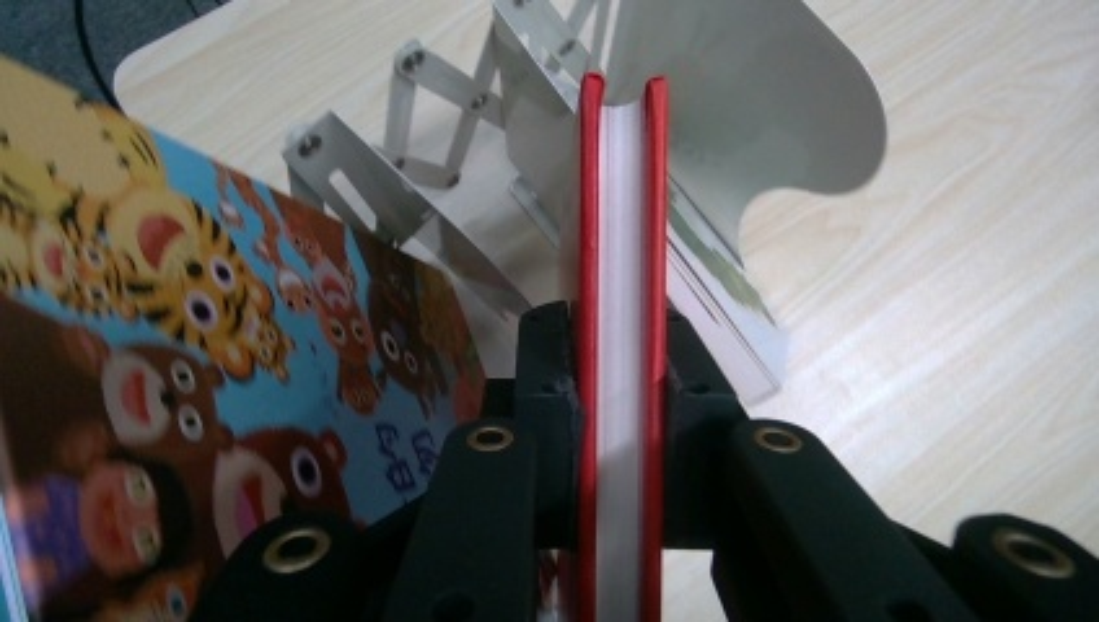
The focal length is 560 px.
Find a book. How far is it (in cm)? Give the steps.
Pixel: (620, 317)
Edges: (575, 345), (663, 346)
Apparent size = sqrt((663 - 575)^2 + (346 - 345)^2) = 88 px
Real size: about 1.3 cm
Depth = focal length * real size / apparent size = 560 * 1.3 / 88 = 8.3 cm
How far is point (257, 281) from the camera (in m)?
0.153
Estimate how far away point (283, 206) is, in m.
0.182
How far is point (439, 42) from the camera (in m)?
0.376
